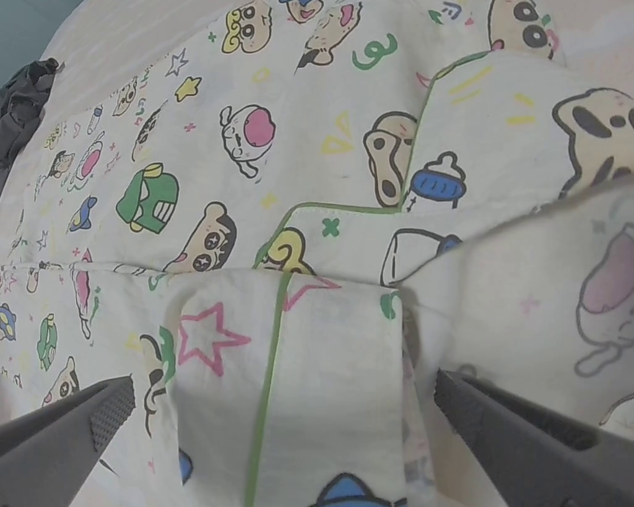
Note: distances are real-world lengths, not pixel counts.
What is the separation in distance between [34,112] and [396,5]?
0.72m

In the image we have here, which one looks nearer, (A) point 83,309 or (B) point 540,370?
(B) point 540,370

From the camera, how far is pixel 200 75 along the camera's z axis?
20.0 centimetres

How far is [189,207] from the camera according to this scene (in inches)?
7.06

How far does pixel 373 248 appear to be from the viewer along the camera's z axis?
0.386 ft

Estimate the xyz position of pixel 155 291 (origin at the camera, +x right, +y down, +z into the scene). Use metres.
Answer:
(-0.077, 0.019, 0.143)

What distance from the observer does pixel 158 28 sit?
31.1cm

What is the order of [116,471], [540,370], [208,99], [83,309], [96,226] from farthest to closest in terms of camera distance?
[96,226], [208,99], [83,309], [116,471], [540,370]

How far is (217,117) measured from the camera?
18.7 centimetres

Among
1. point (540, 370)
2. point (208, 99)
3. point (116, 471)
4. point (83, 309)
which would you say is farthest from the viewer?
point (208, 99)

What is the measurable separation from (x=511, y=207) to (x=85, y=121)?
1.367 ft

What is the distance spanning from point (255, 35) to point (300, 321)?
197 mm

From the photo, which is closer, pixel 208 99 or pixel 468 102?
pixel 468 102

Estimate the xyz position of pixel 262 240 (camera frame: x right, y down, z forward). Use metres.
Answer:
(-0.024, -0.006, 0.139)

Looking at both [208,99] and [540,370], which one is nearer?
[540,370]

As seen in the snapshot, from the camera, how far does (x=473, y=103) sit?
0.330 feet

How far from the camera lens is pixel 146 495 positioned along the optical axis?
133mm

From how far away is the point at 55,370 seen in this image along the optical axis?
0.18 m

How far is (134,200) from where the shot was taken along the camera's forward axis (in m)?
0.19

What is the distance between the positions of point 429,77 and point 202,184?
13.5 centimetres

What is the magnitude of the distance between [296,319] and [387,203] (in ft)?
0.19

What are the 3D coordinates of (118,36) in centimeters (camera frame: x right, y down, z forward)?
(-31.4, -34.8, 38.5)

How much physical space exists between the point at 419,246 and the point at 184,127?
168 millimetres
